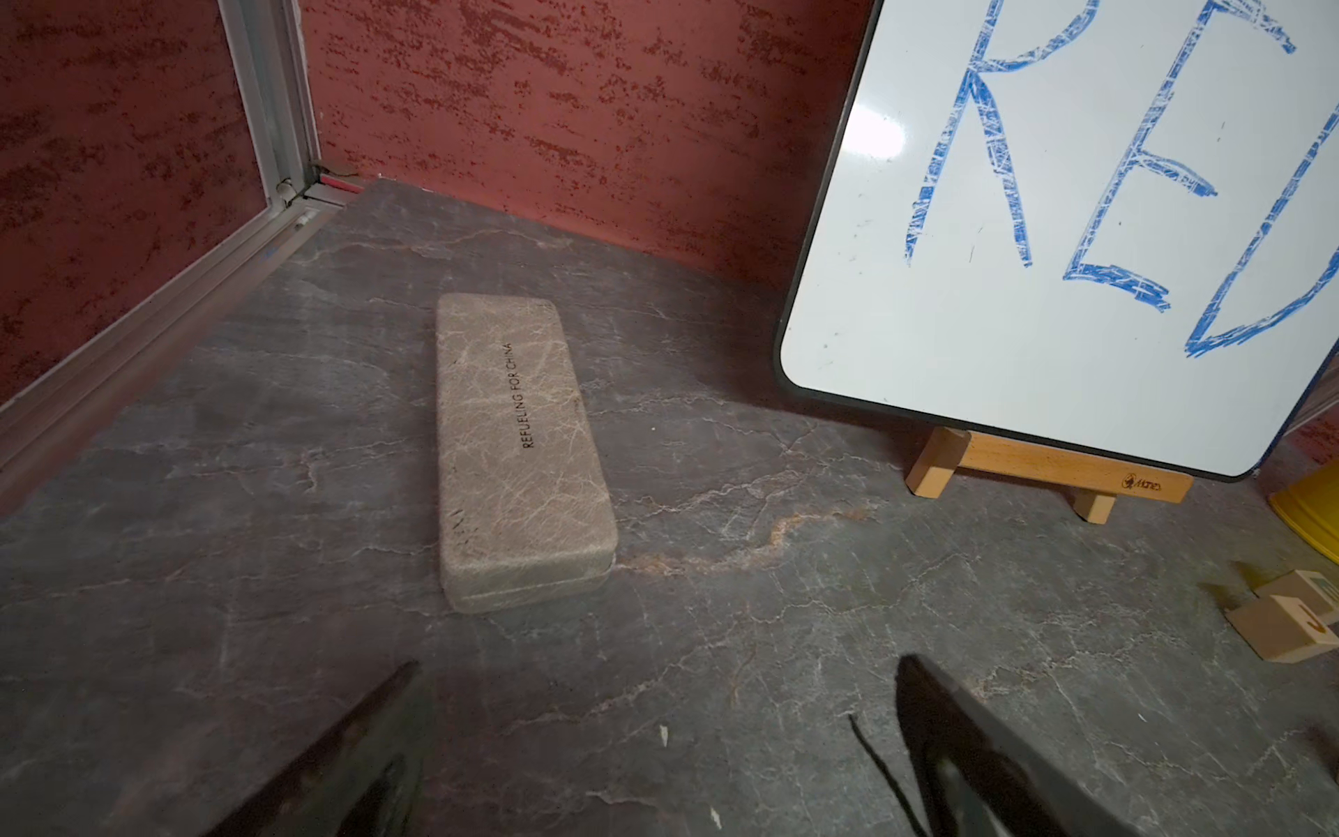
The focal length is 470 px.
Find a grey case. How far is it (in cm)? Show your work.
Position in the image: (517, 448)
Opposite edges: (439, 453), (596, 450)
Size in pixels = √((596 - 439)² + (453 - 450)²) = 157 px
Real size ≈ 6.4 cm
Depth = focal length · real size / size in pixels = 470 · 6.4 / 157 = 19.2 cm
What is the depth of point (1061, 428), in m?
0.305
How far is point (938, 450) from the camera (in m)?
0.292
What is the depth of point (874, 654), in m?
0.223
